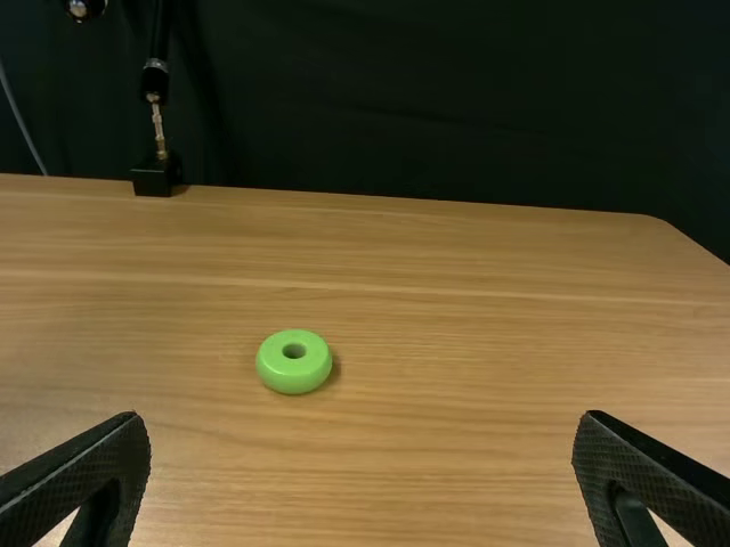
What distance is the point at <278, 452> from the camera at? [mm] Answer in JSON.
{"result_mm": 264}
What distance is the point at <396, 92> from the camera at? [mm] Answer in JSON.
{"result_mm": 633}
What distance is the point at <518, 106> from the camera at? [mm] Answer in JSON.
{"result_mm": 631}
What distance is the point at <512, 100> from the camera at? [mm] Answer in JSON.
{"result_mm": 628}
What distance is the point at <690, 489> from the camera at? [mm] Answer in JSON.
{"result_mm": 61}
